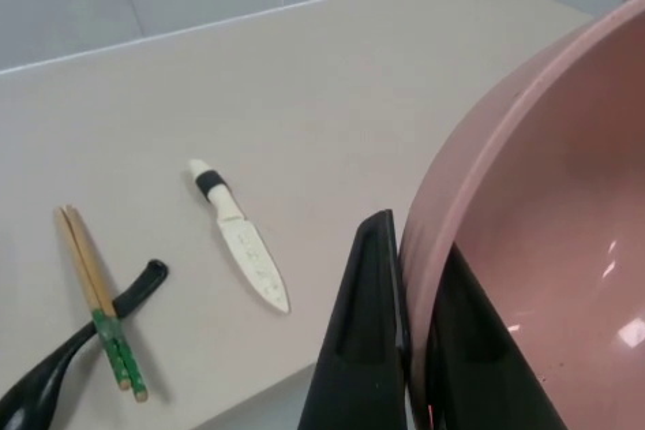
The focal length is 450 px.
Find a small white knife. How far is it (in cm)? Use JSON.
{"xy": [239, 231], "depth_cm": 40.5}
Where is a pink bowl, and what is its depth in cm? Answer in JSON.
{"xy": [611, 193], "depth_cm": 14.7}
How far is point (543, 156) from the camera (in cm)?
13.1
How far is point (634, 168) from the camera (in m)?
0.14
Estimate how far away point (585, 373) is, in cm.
15.5
